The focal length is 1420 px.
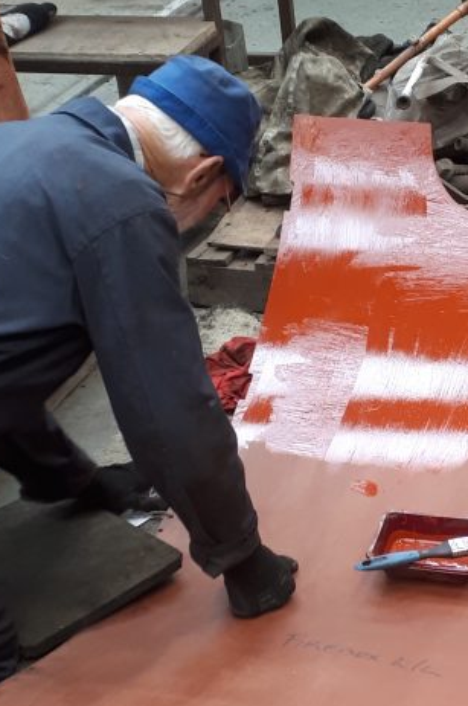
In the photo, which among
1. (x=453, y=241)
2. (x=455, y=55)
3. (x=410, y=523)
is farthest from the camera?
(x=455, y=55)

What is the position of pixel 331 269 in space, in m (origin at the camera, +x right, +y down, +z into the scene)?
(0.23, -0.20, 3.38)

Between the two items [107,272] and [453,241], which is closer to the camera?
[107,272]

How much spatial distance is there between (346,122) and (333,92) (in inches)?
36.1

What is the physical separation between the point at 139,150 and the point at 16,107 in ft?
4.38

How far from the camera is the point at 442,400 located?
3.06 meters

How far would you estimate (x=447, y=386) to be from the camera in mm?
3084

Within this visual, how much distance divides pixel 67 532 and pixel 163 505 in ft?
0.95

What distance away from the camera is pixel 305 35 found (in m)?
4.78

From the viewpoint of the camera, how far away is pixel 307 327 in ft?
10.8

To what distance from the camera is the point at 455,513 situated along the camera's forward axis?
280 centimetres

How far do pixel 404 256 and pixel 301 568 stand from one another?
940 millimetres

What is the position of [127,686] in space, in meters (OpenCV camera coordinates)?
(-0.18, 0.57, 2.45)

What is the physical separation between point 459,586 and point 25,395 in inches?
34.1

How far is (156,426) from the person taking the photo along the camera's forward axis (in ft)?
7.51

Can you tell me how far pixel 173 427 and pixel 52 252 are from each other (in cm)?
35

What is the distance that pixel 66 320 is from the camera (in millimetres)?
2369

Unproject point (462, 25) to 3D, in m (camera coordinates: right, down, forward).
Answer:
(0.94, -1.34, 5.80)

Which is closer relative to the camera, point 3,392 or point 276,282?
point 3,392

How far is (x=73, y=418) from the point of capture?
368 centimetres

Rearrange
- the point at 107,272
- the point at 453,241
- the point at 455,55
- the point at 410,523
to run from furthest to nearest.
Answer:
the point at 455,55, the point at 453,241, the point at 410,523, the point at 107,272

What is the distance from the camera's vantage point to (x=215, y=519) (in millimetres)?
2408

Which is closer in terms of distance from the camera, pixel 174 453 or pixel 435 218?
pixel 174 453
